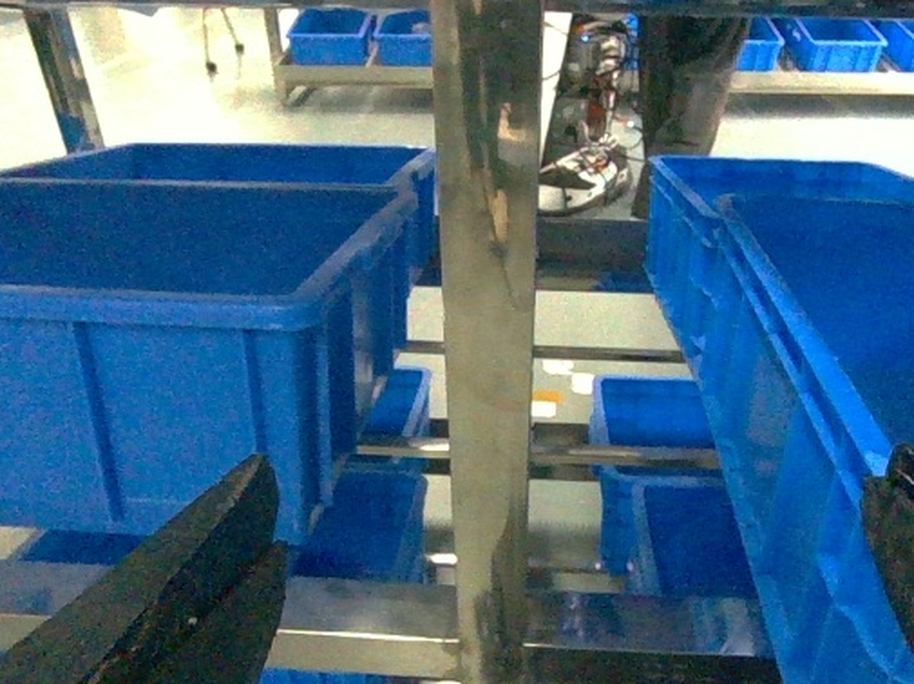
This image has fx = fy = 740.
In the left-right direction, how far is the crate at (129,339) from the fingers? Tell me briefly.
For the crate at (129,339): 23.0 cm to the left.
Would a 70 cm advance of the TCP along its approach vector fall short of the crate at (129,339)? (yes/no)
no
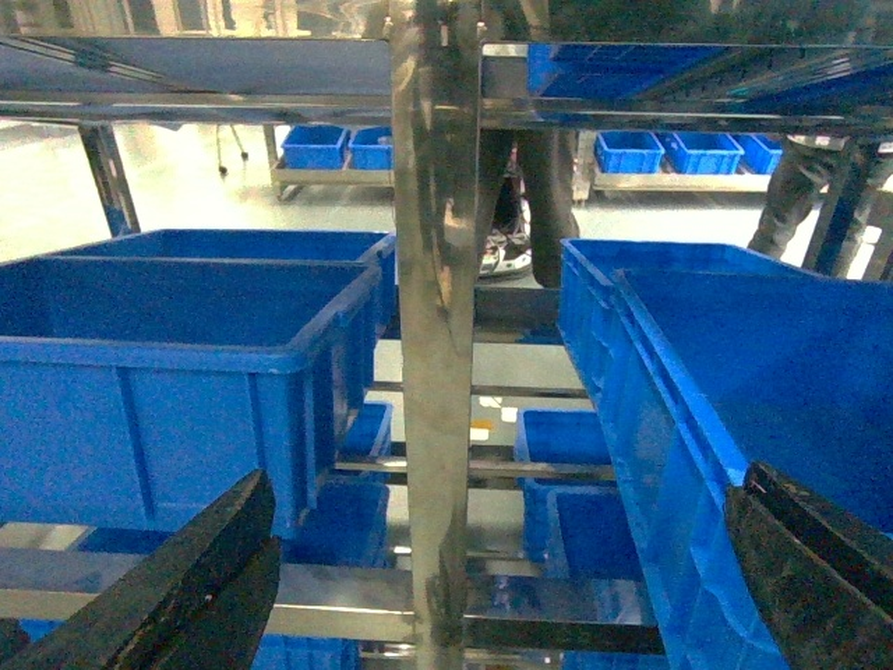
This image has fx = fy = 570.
In the left-right direction, how far is the crate at (159,380) from the fingers? Tell me briefly.
For the crate at (159,380): 23.0 cm to the left.
Would a 60 cm advance of the TCP along its approach vector fall short of the crate at (159,380)? (yes/no)
no
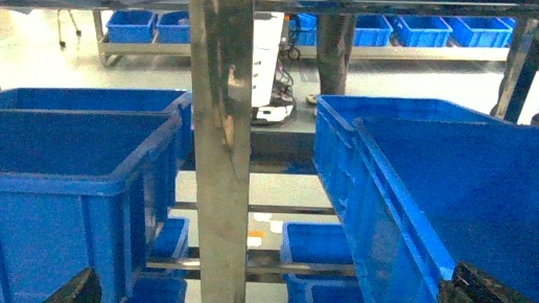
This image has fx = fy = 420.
In the left-right direction, how far is the crate at (15,201) from the fingers? Tell me briefly.
For the crate at (15,201): 23.0 cm to the left.
Would a 12 cm advance of the TCP along its approach vector fall short of the crate at (15,201)? (yes/no)
yes
